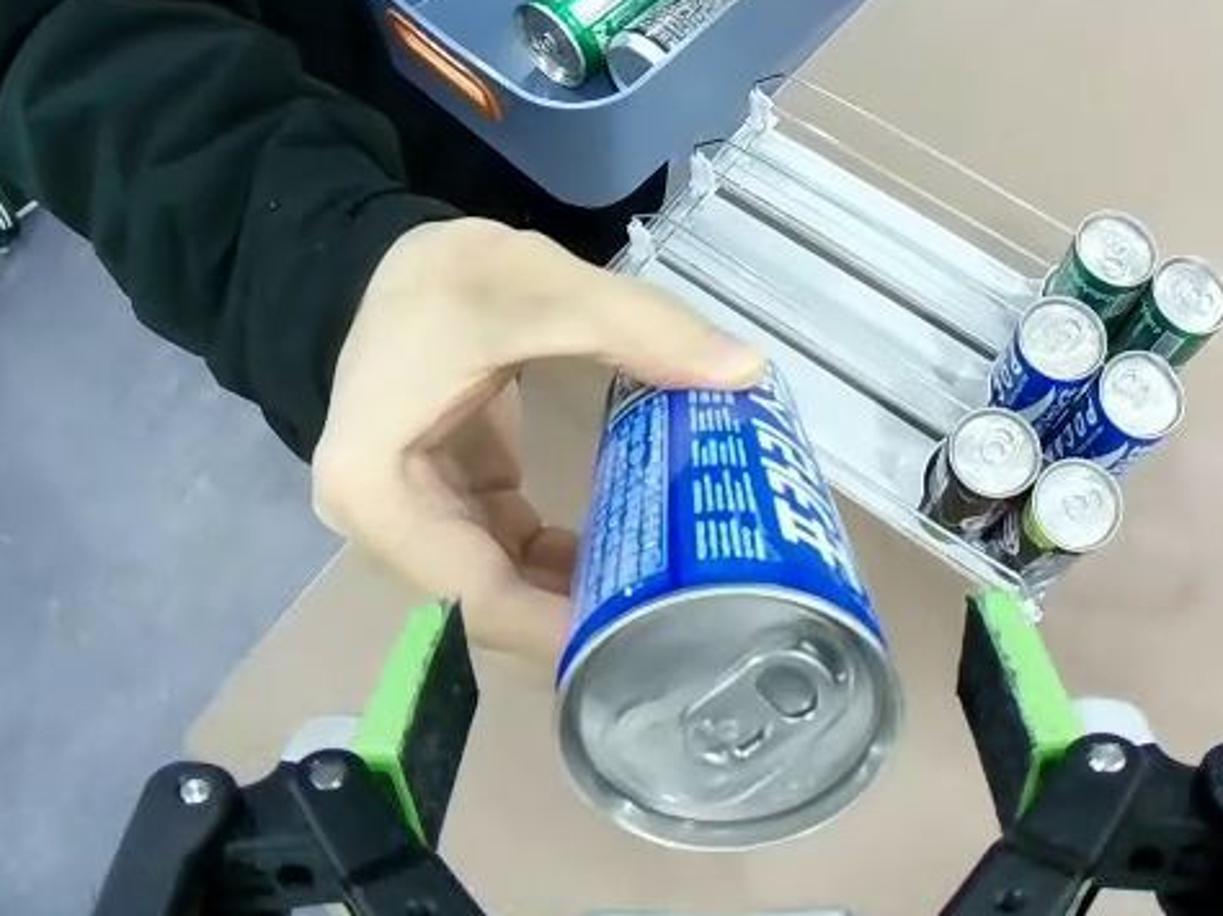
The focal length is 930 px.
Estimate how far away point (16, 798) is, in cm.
125.4
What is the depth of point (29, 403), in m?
1.634
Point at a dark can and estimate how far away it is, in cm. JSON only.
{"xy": [986, 460], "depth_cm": 48.6}
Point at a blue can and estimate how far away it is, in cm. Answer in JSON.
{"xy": [1131, 408], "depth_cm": 47.4}
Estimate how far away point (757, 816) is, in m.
0.154
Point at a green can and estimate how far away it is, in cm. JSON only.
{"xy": [568, 21], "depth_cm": 43.2}
